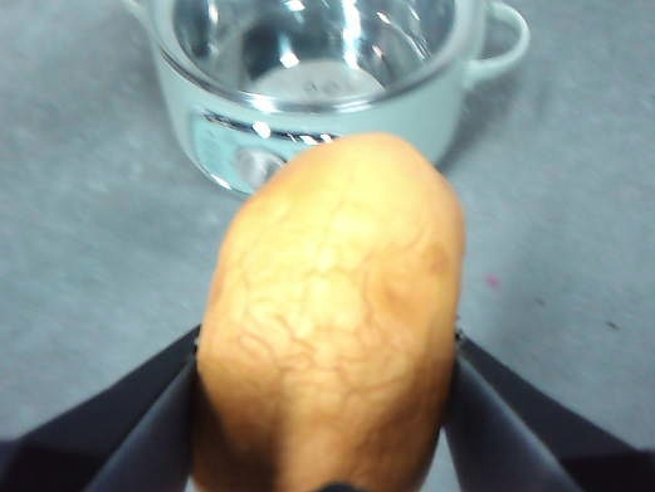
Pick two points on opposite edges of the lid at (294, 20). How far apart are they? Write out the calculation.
True size: about 22.8 cm
Edge pixels: (150, 20), (475, 20)
Size in the image = 475 - 150 = 325 px
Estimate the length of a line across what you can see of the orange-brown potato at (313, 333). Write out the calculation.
True size: about 4.6 cm
Edge pixels: (204, 324), (454, 345)
Size in the image = sqrt((454 - 204)^2 + (345 - 324)^2) = 251 px
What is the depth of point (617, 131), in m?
0.512
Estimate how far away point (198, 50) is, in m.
0.450
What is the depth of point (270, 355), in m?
0.090
